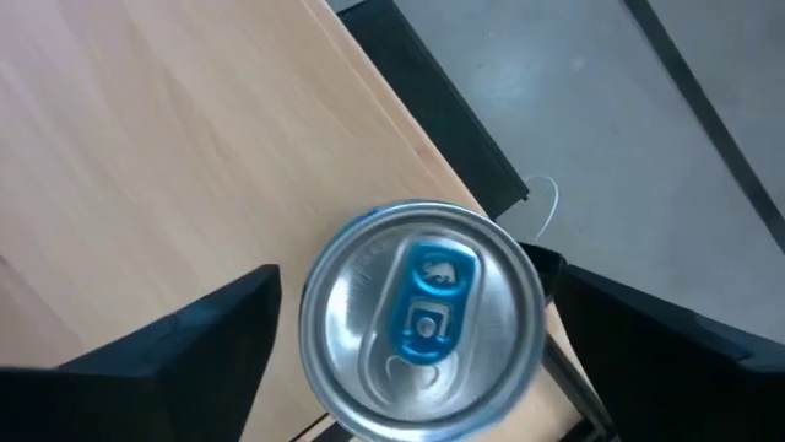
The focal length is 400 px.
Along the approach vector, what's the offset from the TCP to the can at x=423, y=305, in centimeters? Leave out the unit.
2.9
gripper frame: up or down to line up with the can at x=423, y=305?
down
